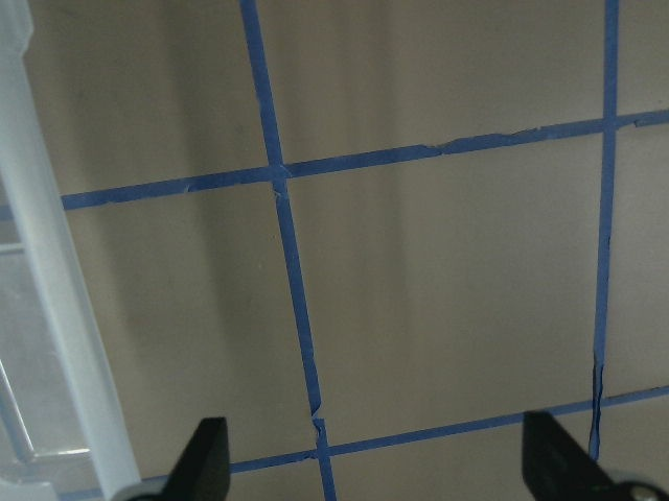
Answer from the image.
**Question:** In this picture, how far from the camera is the spot at (229, 29) in cm?
**Answer:** 30.3 centimeters

**Question:** At what distance from the camera does the spot at (279, 238) appear in cm?
**Answer:** 34.8 centimeters

**Question:** From this vantage point, how far off is the spot at (586, 311) in cm?
**Answer:** 39.3 centimeters

